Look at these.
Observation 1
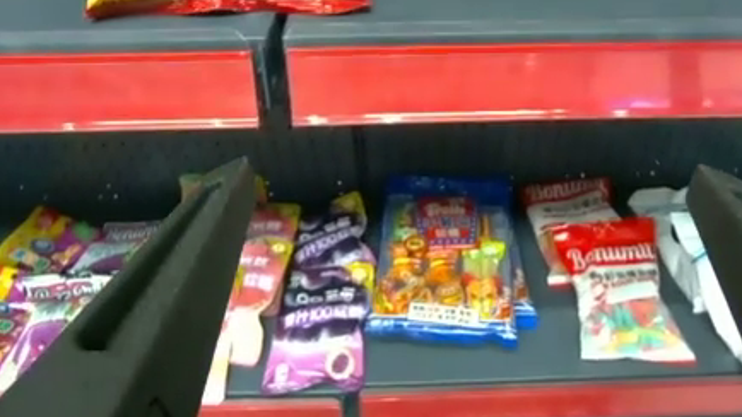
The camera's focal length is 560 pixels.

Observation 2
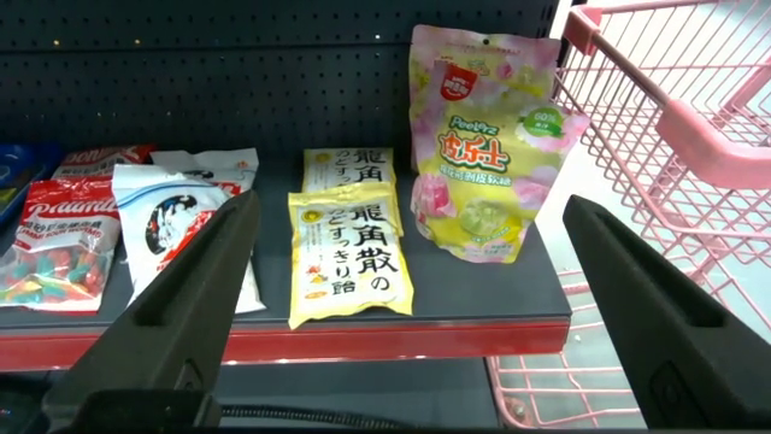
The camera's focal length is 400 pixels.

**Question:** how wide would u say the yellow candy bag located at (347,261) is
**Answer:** 11.6 cm

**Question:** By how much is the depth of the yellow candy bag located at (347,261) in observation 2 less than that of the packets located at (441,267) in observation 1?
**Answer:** 20.4 cm

